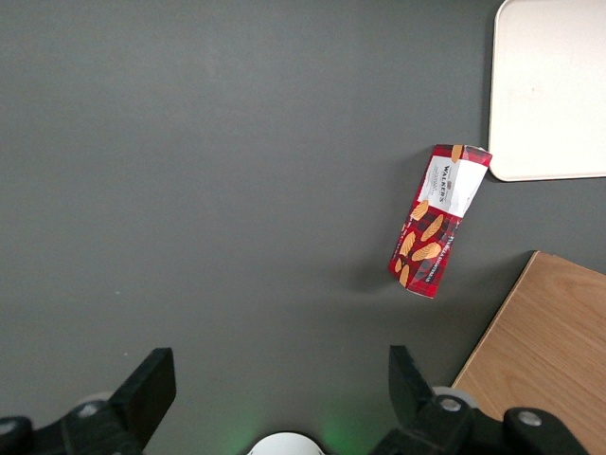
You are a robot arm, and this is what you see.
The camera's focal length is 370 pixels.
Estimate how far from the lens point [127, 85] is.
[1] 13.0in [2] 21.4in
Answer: [2] 21.4in
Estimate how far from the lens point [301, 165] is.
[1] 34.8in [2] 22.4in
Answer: [2] 22.4in
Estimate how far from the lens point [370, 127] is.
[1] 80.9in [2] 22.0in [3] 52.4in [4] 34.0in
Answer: [2] 22.0in
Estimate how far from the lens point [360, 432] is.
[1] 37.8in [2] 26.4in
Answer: [2] 26.4in
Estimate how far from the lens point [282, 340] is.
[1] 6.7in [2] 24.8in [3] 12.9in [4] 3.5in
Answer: [2] 24.8in
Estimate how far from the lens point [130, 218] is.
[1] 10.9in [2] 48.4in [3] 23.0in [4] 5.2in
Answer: [3] 23.0in
